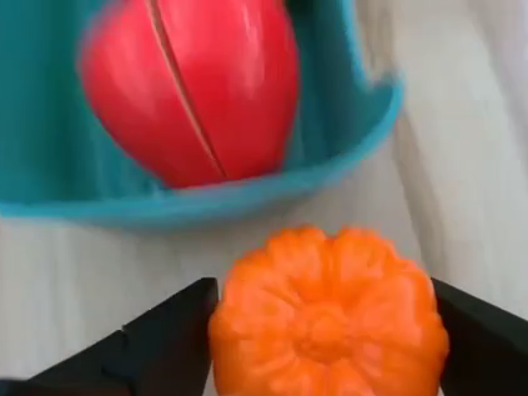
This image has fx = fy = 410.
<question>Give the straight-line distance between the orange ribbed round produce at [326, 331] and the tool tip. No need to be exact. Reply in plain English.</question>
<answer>From the end effector fingertips to the orange ribbed round produce at [326, 331] it is 3 centimetres.</answer>
